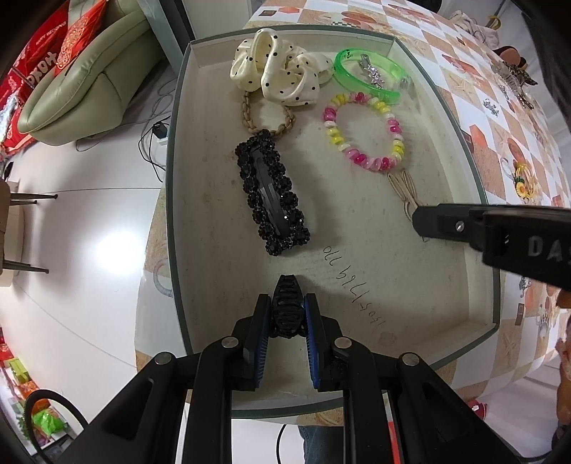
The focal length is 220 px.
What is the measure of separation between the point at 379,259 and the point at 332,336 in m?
0.069

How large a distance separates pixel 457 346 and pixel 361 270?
9.5 centimetres

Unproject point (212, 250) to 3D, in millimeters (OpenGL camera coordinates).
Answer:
(-48, -4, -135)

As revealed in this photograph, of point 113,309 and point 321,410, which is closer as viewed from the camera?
point 321,410

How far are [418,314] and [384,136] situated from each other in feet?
0.445

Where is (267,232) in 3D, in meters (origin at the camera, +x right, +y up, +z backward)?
(-0.012, 0.007, -0.127)

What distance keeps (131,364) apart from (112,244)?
1.707 feet

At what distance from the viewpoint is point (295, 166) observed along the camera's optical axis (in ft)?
0.462

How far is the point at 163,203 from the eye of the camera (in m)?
0.143

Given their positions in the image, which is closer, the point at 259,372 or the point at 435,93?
the point at 259,372

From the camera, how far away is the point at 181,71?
0.120 metres

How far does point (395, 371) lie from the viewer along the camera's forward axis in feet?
0.214

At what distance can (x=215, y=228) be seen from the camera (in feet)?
0.447

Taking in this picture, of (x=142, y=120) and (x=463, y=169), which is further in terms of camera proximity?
(x=142, y=120)

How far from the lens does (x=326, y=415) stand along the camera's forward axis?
0.124 meters

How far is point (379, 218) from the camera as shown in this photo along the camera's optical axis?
138 mm

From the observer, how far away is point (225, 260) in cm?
13.4

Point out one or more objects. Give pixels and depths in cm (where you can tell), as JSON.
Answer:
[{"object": "black beaded barrette", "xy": [271, 200], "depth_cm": 12.6}, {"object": "dotted cream scrunchie", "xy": [282, 77], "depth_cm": 11.5}, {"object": "green sofa", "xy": [82, 82]}, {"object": "shallow cream tray", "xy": [475, 186]}]
